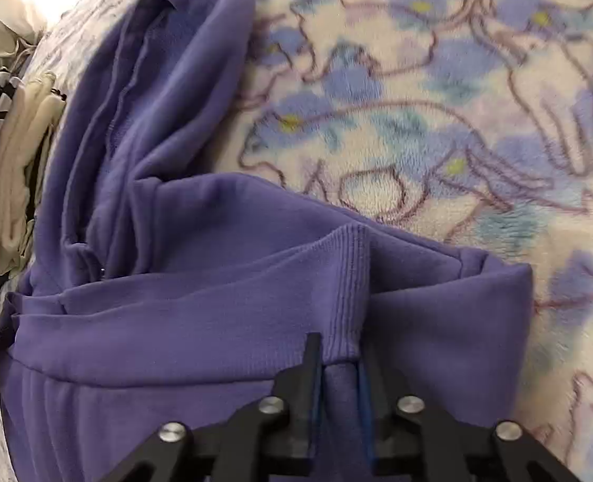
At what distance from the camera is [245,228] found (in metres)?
0.159

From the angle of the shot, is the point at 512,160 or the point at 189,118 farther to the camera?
the point at 189,118

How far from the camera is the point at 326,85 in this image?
0.573ft

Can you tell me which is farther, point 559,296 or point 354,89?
point 354,89

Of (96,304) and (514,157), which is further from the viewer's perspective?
(96,304)

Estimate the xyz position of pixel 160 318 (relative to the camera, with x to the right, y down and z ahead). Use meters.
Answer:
(-0.073, 0.039, 0.157)

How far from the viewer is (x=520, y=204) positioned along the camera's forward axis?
0.120m

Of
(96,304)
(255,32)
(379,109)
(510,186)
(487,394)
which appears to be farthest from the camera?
(255,32)

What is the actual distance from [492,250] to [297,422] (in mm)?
108

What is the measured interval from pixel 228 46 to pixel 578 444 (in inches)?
11.42

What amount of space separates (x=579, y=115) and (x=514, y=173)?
58 mm

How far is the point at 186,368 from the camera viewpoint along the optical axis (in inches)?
5.59

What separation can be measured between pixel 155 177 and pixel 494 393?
0.186 meters

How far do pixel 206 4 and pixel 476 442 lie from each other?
0.327m

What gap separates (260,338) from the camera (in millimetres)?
132

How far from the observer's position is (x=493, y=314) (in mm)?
99

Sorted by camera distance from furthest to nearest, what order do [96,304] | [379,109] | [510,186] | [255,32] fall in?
1. [255,32]
2. [96,304]
3. [379,109]
4. [510,186]

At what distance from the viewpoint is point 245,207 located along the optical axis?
0.158m

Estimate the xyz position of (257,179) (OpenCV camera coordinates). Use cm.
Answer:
(-2.0, -3.1, 16.0)

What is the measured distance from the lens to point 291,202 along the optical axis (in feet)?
0.492

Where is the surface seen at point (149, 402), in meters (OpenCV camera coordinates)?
(-0.084, 0.087, 0.149)

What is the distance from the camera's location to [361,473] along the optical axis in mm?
89
